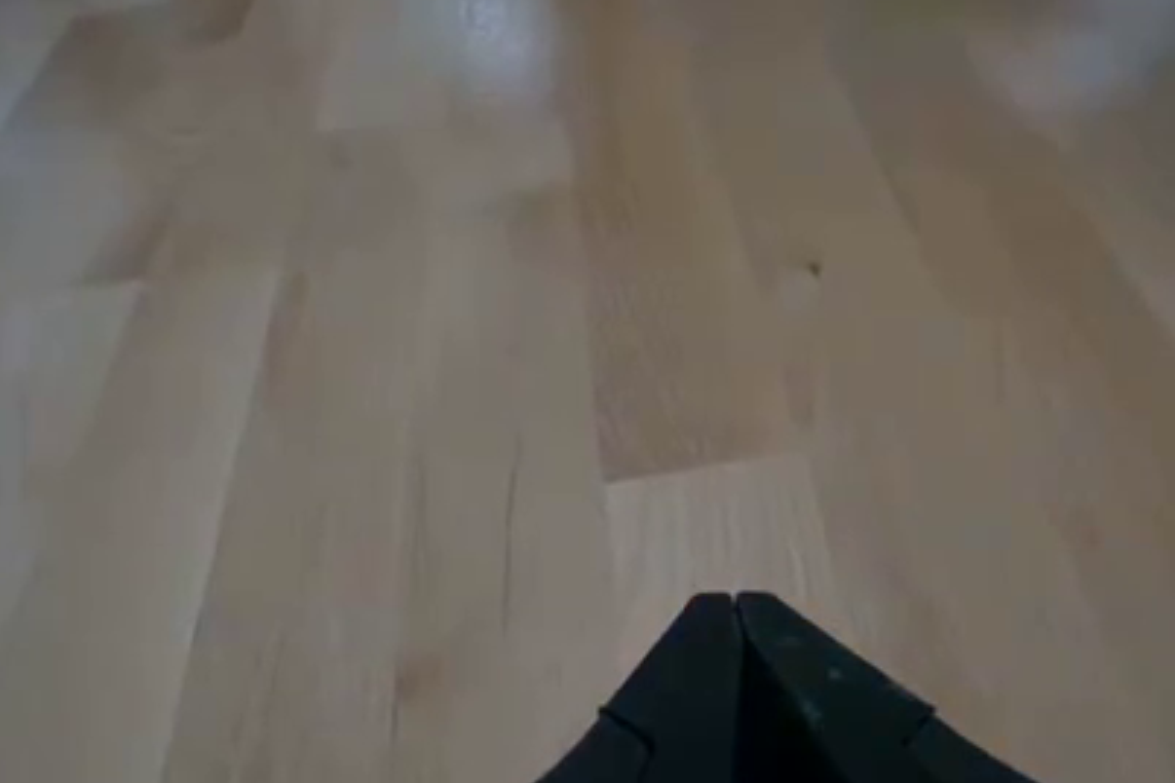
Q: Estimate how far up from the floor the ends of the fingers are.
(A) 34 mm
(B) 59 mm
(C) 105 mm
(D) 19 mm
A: B
